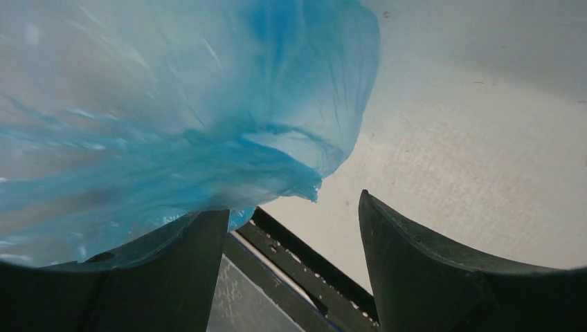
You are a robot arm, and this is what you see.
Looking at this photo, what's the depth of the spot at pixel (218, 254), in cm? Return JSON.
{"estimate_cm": 13.1}

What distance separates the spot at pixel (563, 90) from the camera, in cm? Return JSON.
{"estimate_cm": 15.6}

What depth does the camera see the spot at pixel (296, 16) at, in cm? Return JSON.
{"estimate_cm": 22.6}

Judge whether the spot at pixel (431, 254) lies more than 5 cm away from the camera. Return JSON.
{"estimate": true}

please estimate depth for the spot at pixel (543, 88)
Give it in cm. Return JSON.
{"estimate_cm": 16.1}

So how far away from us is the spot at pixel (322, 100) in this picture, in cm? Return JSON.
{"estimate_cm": 24.7}

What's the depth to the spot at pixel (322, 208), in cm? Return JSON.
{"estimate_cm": 30.7}

